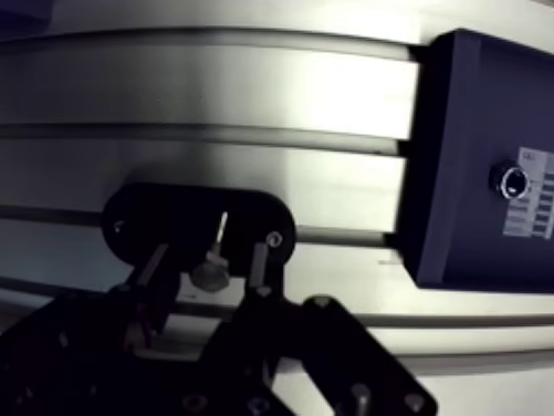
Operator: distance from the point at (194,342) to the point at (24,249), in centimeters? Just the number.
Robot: 12.2
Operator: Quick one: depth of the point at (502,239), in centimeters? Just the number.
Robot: 21.4
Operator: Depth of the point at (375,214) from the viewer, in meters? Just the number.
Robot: 0.219
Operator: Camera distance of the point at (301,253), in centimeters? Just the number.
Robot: 22.6
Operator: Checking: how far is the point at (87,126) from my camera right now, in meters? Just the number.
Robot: 0.218
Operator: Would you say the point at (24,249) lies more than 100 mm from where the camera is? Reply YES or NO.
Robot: YES
